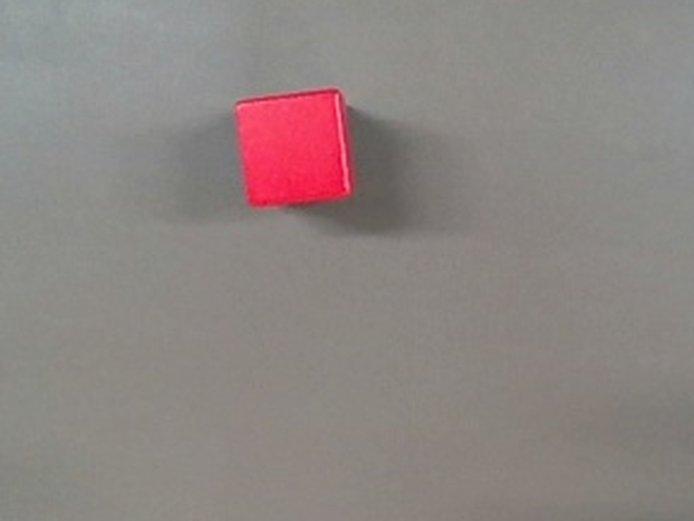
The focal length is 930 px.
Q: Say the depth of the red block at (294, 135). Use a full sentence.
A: The distance between the lens and the red block at (294, 135) is 43.8 cm.
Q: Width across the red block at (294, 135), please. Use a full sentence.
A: The red block at (294, 135) measures 5.0 cm across.
